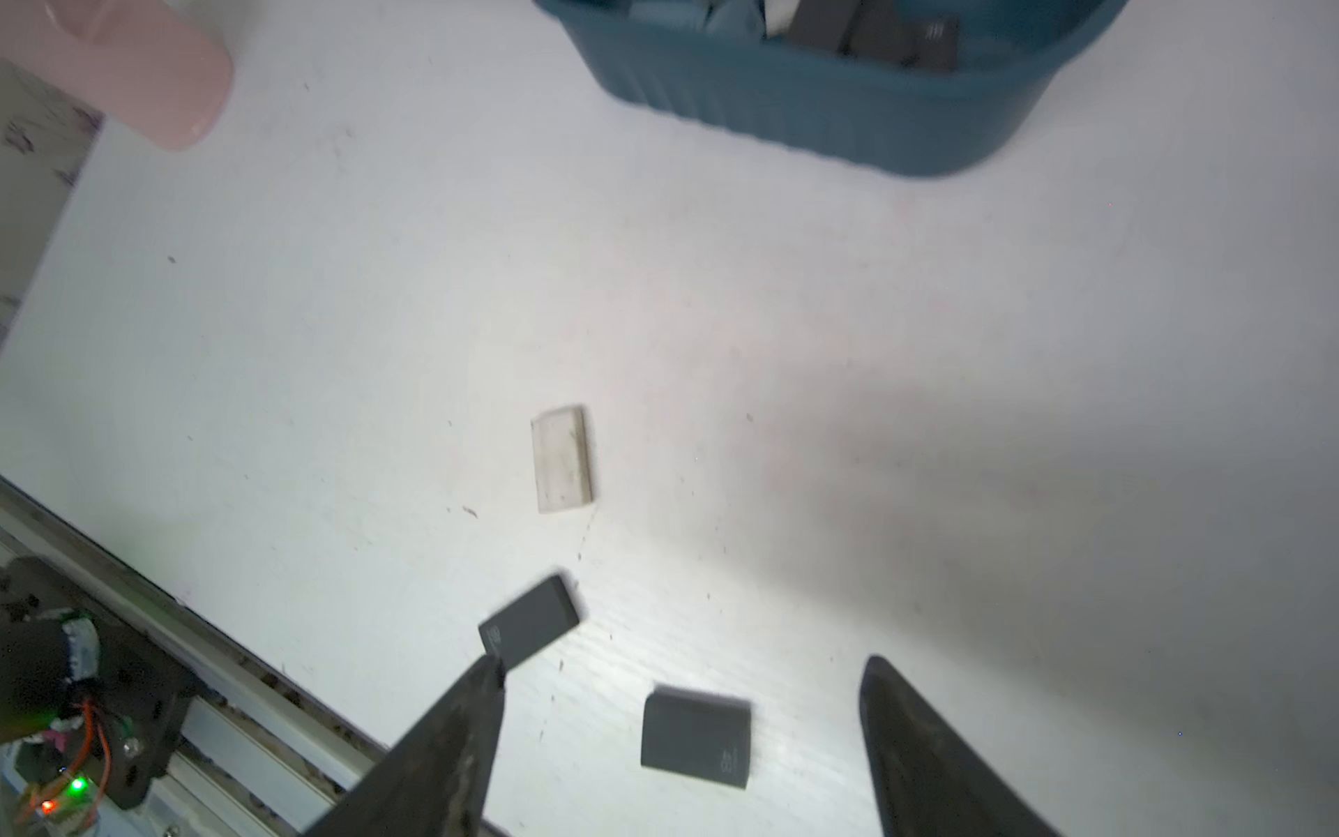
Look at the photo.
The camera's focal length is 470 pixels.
the white eraser seen at (562, 460) distance from lens = 22.8 cm
the white eraser seen at (562, 460) aperture needed = 2.8 cm
